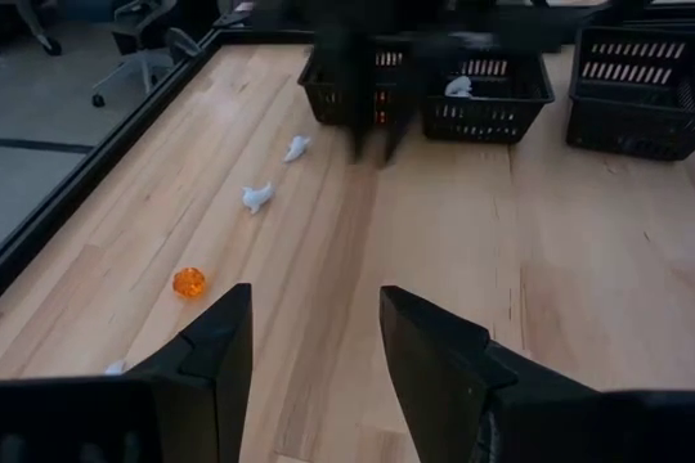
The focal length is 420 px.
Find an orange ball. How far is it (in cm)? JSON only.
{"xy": [188, 281], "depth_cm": 30.8}
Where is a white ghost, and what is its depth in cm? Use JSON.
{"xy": [255, 197], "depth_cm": 36.4}
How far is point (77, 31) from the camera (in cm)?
337.4
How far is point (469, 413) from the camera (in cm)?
6.8
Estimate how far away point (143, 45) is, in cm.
252.8
